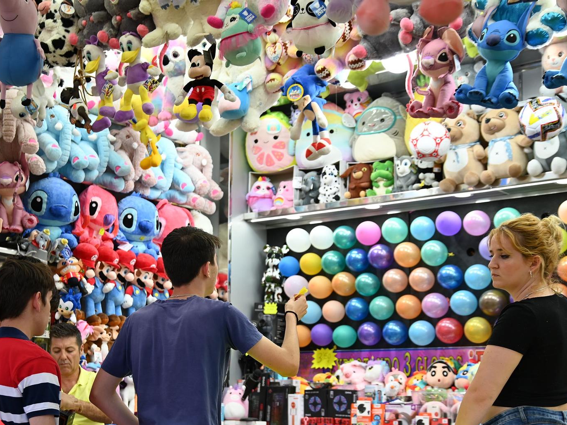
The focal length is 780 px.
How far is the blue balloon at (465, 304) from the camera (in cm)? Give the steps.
Edge pixels: (449, 303), (477, 303)
Actual size ≈ 21.0 cm
Size in pixels = 477 - 449 = 28 px
Depth = focal length × actual size / size in pixels = 780 × 21.0 / 28 = 585.0 cm
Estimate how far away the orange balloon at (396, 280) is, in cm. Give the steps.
Edge pixels: (381, 280), (408, 280)
Actual size ≈ 20.9 cm
Size in pixels = 408 - 381 = 27 px
Depth = focal length × actual size / size in pixels = 780 × 20.9 / 27 = 603.8 cm
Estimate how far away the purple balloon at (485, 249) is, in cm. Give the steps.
Edge pixels: (486, 235), (489, 260)
Actual size ≈ 17.8 cm
Size in pixels = √((489 - 486)² + (260 - 235)²) = 25 px
Depth = focal length × actual size / size in pixels = 780 × 17.8 / 25 = 555.4 cm
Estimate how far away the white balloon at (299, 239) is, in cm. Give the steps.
Edge pixels: (285, 240), (310, 240)
Actual size ≈ 21.5 cm
Size in pixels = 310 - 285 = 25 px
Depth = focal length × actual size / size in pixels = 780 × 21.5 / 25 = 670.8 cm
